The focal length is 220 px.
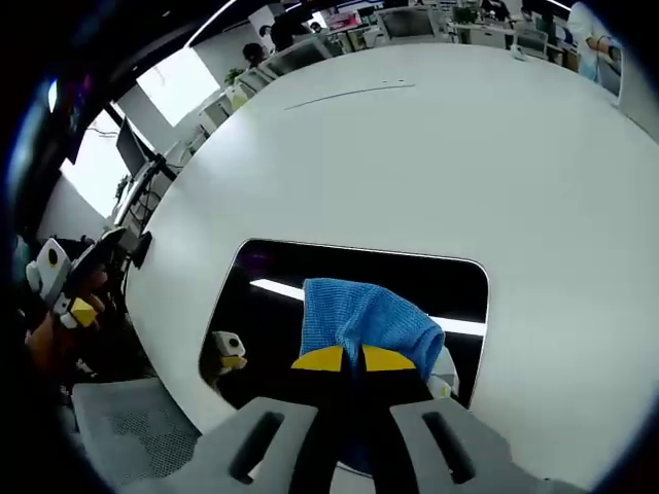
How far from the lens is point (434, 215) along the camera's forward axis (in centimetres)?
16.0

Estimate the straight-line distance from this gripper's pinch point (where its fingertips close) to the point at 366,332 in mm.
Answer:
22

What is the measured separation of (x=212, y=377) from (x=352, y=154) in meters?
0.28

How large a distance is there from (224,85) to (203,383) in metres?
5.54

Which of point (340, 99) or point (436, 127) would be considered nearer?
point (436, 127)

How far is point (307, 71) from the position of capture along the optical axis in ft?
2.21

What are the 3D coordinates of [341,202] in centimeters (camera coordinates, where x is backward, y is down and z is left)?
(-20.2, -4.6, -0.1)

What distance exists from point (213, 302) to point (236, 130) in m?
0.54

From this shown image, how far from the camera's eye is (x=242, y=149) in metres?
0.39

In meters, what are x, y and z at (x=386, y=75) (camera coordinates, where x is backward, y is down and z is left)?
(-0.359, -0.392, -0.104)

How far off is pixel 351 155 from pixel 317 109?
0.685 feet

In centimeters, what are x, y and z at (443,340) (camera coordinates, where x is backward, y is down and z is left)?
(-10.3, 4.9, -5.7)

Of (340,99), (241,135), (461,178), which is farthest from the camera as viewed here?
(241,135)

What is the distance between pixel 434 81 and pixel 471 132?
202 mm

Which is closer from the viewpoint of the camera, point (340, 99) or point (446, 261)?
point (446, 261)

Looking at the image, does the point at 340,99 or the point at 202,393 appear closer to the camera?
the point at 202,393

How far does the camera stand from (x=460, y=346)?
0.11m

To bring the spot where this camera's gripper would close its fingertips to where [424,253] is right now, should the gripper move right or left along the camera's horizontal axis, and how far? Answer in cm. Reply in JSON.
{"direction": "right", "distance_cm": 5.0}

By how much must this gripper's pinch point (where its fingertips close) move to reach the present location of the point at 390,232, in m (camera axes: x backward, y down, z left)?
(-0.040, -0.071, -0.029)

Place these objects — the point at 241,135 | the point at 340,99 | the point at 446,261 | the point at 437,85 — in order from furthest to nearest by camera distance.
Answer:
1. the point at 241,135
2. the point at 340,99
3. the point at 437,85
4. the point at 446,261

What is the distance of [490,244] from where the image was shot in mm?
132

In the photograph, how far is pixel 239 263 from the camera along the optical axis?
209mm

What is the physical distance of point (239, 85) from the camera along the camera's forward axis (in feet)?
8.61

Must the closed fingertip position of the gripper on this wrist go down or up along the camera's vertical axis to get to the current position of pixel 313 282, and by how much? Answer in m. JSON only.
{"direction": "up", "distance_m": 0.037}

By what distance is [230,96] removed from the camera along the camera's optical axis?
9.398 ft

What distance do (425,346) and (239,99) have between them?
13.750ft

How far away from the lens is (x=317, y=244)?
0.602ft
